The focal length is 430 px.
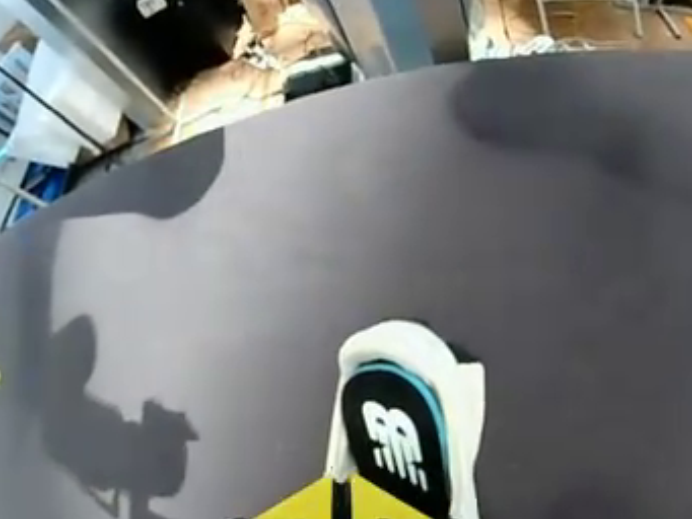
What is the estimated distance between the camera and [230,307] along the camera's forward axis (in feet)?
1.283

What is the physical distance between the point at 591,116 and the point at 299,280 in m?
0.321

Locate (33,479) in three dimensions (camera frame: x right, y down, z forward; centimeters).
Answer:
(-41.3, 27.2, 39.6)

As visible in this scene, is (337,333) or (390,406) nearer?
(390,406)

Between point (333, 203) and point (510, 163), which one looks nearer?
point (510, 163)

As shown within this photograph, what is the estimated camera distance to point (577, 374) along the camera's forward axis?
270mm

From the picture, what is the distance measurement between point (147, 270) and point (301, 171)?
8.15 inches

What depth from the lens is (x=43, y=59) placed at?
158.5 cm

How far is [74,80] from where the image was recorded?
149.0 centimetres

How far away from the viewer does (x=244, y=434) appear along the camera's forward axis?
1.092 feet

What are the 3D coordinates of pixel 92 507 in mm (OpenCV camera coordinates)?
(-281, 262, 351)

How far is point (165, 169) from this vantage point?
51.8 cm

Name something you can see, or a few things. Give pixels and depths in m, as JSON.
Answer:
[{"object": "shoe", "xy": [406, 428], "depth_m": 0.212}]

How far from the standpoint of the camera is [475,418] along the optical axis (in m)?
0.278

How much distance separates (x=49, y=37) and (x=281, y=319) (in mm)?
1783

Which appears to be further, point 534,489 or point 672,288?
point 672,288

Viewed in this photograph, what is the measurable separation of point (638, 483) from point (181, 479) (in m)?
0.380

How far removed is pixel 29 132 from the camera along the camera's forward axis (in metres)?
1.583
